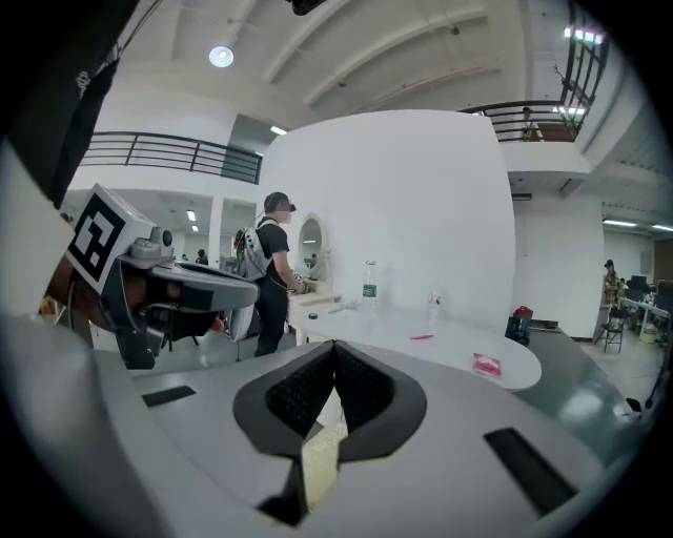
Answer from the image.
(1) Say the depth of pixel (446, 245).
Solution: Roughly 79 centimeters.
(2) In this picture, how far from the camera is pixel (329, 207)?
Solution: Roughly 147 centimeters.
(3) In this picture, how far from the camera is pixel (429, 197)?
Solution: Roughly 85 centimeters.
(4) Measure the straight-line distance from pixel (379, 225) to pixel (446, 245).
Solution: Roughly 48 centimeters.
